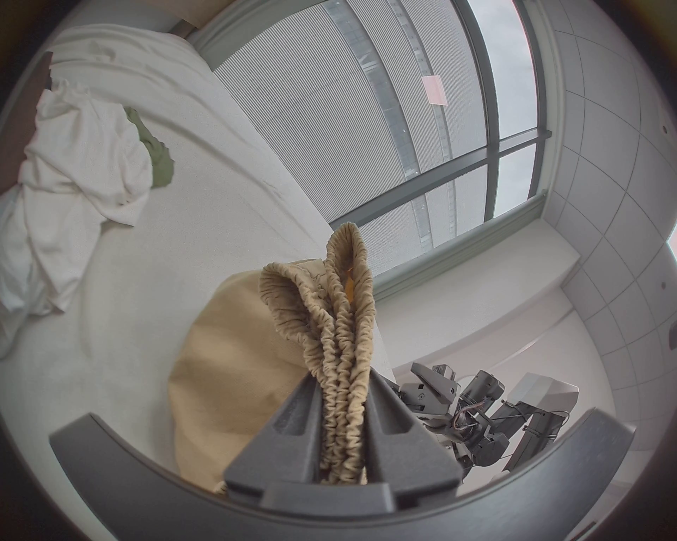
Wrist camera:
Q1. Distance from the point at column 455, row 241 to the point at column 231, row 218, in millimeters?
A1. 1908

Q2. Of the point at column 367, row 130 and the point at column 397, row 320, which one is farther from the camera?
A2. point at column 397, row 320

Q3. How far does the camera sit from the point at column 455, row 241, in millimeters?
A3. 1626

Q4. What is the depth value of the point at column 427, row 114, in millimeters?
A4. 937

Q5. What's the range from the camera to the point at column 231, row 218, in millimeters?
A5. 326

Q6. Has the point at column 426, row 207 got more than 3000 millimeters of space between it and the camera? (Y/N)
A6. N

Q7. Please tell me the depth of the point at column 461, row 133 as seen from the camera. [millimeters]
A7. 1047

